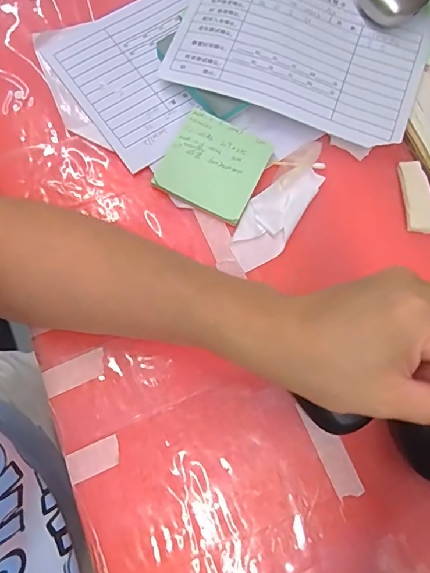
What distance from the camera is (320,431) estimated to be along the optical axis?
0.323 m

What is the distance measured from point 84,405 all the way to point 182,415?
70 millimetres

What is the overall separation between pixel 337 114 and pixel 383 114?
0.128 feet

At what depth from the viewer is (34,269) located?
0.263m

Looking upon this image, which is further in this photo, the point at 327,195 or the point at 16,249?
the point at 327,195

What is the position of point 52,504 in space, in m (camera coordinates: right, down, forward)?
(-0.097, 0.130, 0.267)

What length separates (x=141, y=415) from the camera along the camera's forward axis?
31.7cm

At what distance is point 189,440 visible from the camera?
31.5 centimetres

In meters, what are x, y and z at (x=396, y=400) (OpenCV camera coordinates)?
(0.088, 0.056, 0.219)

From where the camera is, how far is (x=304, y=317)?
9.12 inches

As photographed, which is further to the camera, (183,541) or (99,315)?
(183,541)

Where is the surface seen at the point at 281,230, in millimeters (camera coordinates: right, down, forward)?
(53, -45, 358)

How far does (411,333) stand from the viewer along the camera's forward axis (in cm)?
20.5

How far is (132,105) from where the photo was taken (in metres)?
0.377

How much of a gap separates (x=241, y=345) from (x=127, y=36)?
0.316 metres

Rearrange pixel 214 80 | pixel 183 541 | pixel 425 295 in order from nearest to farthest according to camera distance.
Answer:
1. pixel 425 295
2. pixel 183 541
3. pixel 214 80

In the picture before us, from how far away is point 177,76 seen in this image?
0.374 meters

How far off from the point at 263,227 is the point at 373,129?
12.4 centimetres

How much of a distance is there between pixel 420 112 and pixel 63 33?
317mm

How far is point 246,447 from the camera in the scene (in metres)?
0.317

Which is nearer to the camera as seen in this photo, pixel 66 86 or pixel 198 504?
pixel 198 504

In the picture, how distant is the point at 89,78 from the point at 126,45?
1.84 inches

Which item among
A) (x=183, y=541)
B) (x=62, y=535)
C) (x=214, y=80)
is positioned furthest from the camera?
(x=214, y=80)
